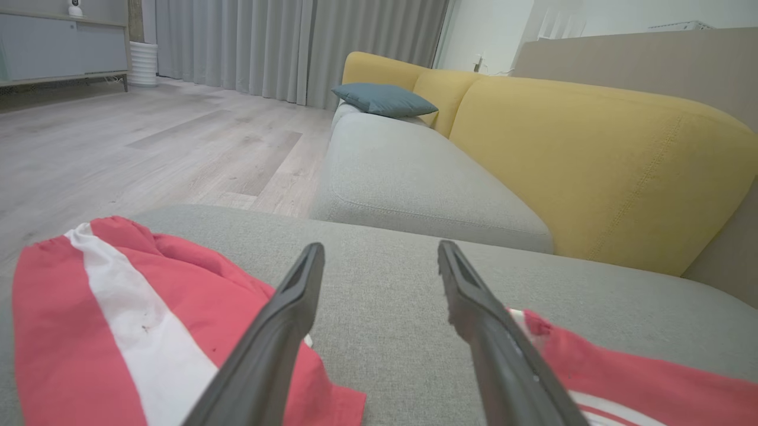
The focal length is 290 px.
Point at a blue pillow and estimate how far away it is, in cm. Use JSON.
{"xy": [382, 100], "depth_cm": 155.3}
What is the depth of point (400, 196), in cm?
61.5
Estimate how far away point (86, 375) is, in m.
0.15
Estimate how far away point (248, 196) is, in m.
1.18
